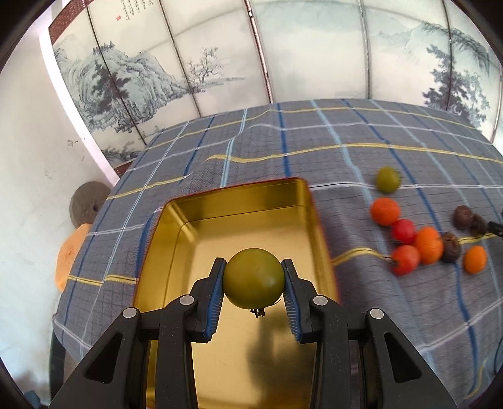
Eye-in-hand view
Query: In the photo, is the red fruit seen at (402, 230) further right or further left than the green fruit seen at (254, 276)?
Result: right
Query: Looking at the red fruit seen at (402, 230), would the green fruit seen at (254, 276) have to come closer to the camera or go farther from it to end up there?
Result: farther
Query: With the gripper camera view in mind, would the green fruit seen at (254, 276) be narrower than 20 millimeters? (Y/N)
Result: N
